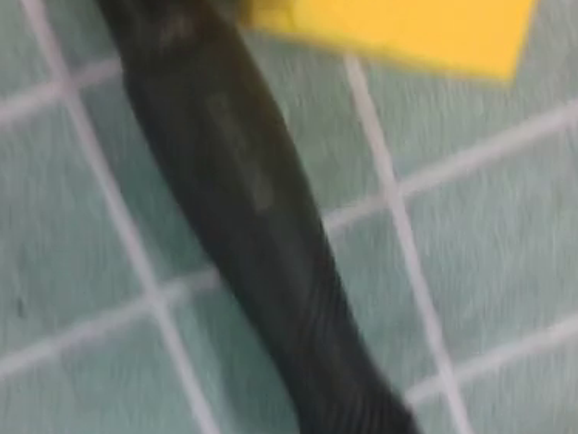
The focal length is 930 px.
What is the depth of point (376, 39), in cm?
14.7
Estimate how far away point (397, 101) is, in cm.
17.9
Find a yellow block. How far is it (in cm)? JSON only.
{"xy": [439, 13], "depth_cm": 14.7}
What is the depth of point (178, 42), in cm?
15.1
